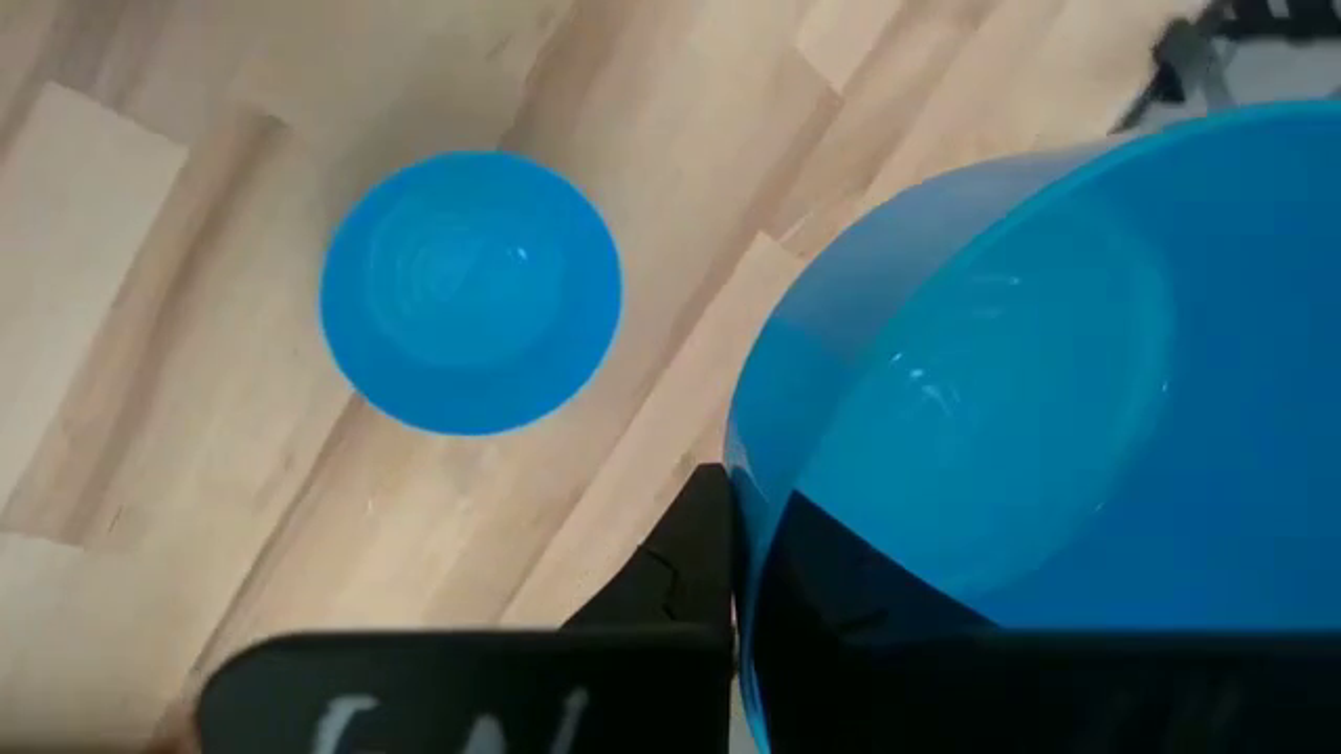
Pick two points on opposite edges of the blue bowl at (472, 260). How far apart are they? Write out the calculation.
Real size ≈ 11.8 cm
Opposite edges: (321, 294), (619, 294)
Size in pixels = 619 - 321 = 298 px
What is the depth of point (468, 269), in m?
0.30
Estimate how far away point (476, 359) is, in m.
0.32
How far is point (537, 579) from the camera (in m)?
0.41
